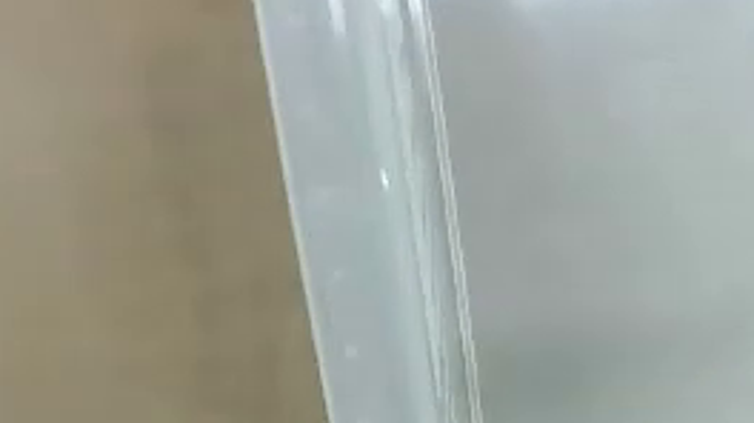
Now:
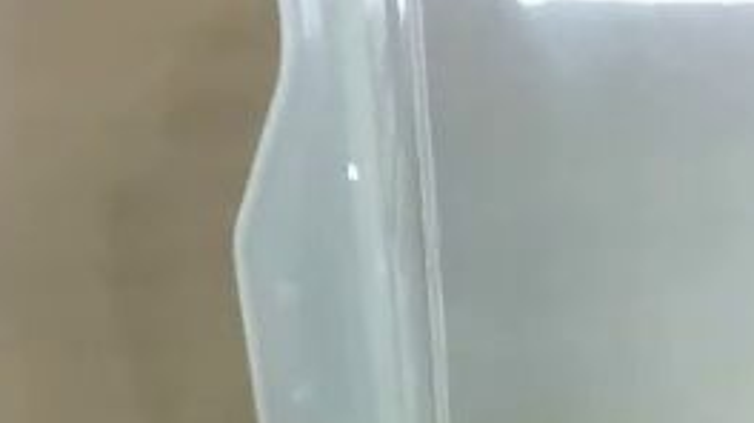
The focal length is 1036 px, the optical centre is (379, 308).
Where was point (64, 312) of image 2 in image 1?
[108, 170]
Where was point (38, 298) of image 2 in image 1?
[84, 158]
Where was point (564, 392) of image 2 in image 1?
[561, 223]
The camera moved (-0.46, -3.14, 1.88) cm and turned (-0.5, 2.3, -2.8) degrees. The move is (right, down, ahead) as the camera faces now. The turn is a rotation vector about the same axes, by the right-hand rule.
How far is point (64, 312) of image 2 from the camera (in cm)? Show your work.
Match in image 1: (108, 170)
Lens distortion: too large to triangulate
Depth ~ 17.0 cm
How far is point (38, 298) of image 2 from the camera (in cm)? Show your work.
Match in image 1: (84, 158)
Lens distortion: too large to triangulate
Depth ~ 16.9 cm
